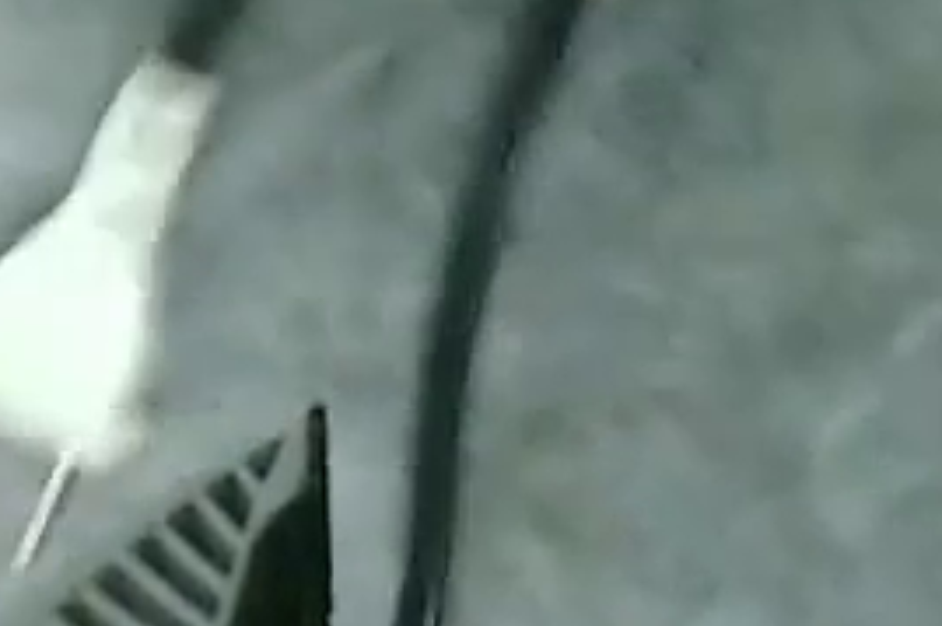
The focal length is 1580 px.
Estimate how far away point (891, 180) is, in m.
0.163
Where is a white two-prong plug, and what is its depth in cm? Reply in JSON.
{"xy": [47, 361], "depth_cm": 17.5}
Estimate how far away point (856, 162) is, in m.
0.163
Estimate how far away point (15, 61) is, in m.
0.176
